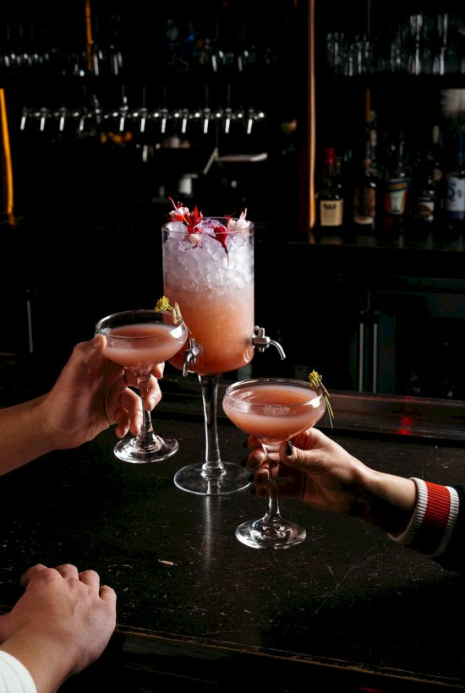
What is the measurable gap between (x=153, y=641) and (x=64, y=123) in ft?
12.2

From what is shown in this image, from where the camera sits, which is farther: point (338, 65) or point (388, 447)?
point (338, 65)

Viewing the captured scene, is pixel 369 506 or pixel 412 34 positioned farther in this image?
pixel 412 34

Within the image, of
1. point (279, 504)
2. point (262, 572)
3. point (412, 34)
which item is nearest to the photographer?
point (262, 572)

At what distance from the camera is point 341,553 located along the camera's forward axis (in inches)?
47.7

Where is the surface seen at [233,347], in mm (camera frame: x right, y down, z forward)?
(2, 2, 1544)

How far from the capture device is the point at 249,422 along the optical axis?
1246 millimetres

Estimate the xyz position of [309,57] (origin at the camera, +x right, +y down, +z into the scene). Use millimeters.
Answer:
(322, -1215, 3488)

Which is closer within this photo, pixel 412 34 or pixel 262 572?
pixel 262 572

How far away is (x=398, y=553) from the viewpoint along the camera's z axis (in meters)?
1.21

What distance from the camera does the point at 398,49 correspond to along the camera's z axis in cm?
348

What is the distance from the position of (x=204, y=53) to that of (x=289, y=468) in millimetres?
2949

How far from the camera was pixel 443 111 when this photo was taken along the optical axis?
12.6 feet

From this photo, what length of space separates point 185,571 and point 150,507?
212 mm

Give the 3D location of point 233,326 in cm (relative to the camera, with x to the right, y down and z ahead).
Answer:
(0, -4, 154)

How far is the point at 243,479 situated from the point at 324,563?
32 cm

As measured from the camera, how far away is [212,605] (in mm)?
1095

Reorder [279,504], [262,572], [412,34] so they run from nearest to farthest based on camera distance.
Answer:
1. [262,572]
2. [279,504]
3. [412,34]

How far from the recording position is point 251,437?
4.41ft

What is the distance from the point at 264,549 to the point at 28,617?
353 millimetres

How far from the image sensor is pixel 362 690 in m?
0.95

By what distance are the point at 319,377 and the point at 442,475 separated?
1.02ft

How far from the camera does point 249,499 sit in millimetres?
1399
